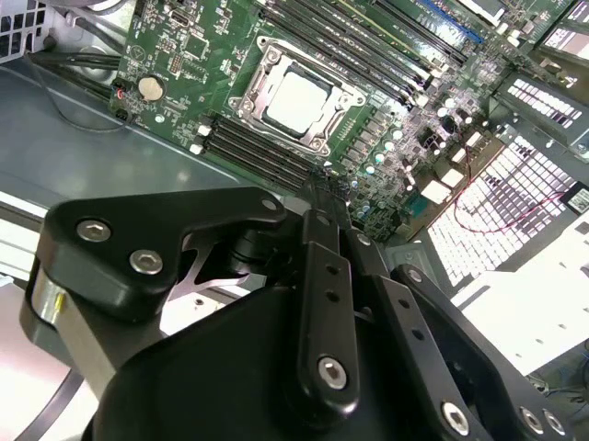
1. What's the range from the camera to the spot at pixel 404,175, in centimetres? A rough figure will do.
35 centimetres
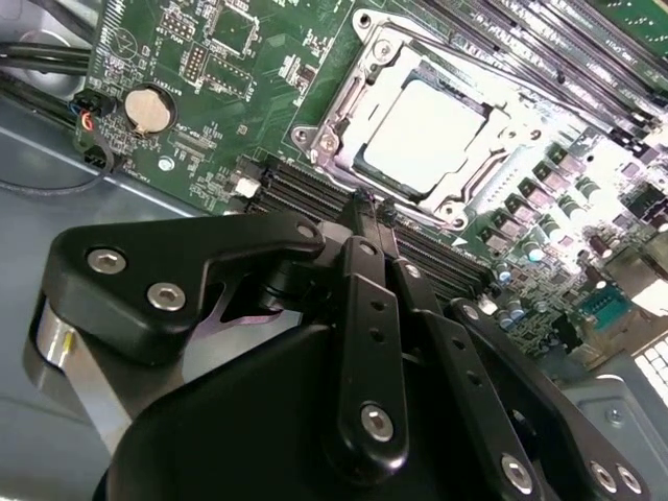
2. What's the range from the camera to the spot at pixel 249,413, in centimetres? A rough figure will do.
6 centimetres
